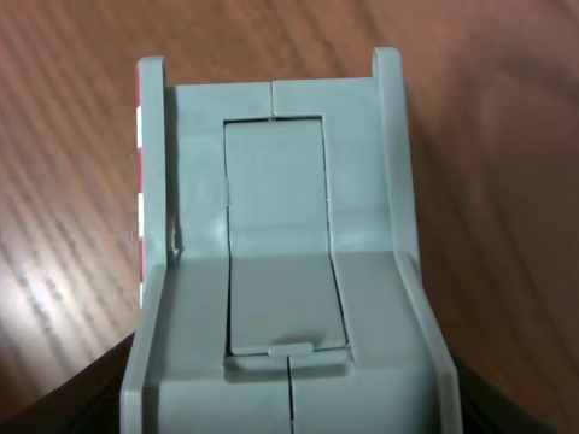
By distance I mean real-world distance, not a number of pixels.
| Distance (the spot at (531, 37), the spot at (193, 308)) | 6.0 inches |
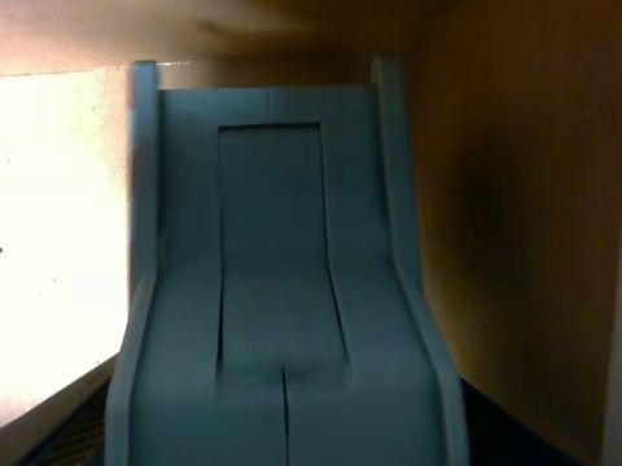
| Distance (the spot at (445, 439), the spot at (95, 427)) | 2.3 inches |
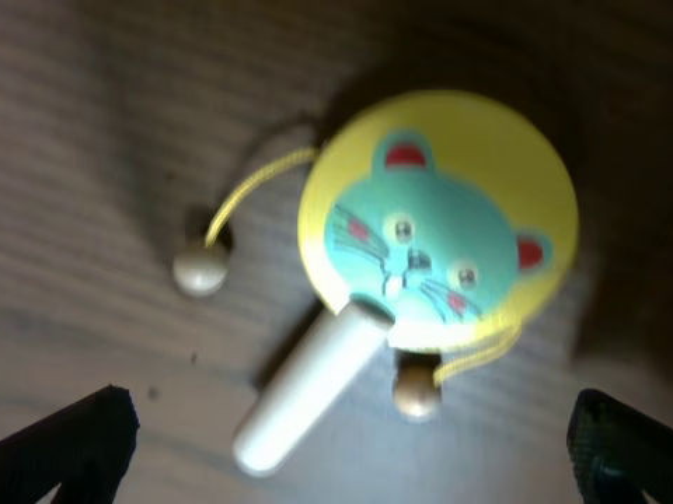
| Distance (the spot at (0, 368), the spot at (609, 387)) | 6.9 inches |
